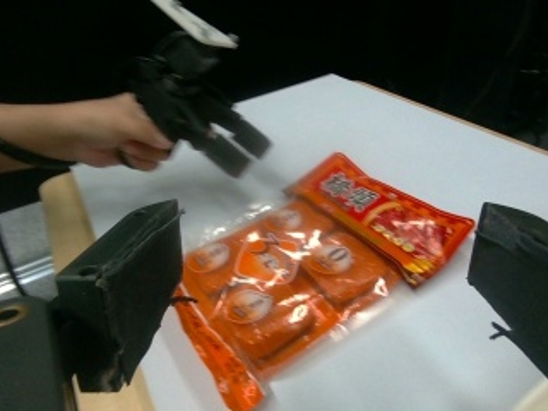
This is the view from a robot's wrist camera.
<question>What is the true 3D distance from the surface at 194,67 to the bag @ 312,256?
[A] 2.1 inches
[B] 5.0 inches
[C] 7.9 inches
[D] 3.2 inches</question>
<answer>[C] 7.9 inches</answer>
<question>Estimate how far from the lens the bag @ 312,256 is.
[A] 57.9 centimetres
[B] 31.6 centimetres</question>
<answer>[B] 31.6 centimetres</answer>
